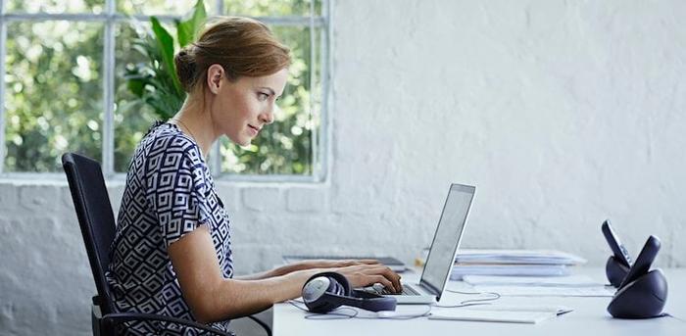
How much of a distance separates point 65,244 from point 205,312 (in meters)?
1.86

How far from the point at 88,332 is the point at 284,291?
188cm

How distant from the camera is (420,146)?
12.8 ft

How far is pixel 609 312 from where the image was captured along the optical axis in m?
2.29

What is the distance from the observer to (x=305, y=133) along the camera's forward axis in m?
4.11

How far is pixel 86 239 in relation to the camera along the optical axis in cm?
221

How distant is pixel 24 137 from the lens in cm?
414

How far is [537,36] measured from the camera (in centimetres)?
390

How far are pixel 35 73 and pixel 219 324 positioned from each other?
2.07 meters

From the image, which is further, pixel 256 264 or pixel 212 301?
pixel 256 264

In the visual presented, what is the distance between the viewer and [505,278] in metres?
3.07

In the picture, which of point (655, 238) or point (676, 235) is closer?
point (655, 238)

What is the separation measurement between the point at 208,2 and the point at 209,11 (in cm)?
4

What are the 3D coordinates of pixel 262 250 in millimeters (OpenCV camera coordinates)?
(-304, 309, 3918)

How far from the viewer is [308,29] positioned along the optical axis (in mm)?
4102

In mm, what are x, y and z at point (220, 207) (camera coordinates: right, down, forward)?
(-283, 90, 2402)

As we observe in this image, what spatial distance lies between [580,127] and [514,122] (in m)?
0.25

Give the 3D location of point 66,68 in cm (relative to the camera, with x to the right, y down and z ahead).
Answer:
(-110, -40, 413)

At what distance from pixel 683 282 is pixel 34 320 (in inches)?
92.8

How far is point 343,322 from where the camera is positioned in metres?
2.12

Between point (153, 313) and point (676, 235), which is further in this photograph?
point (676, 235)
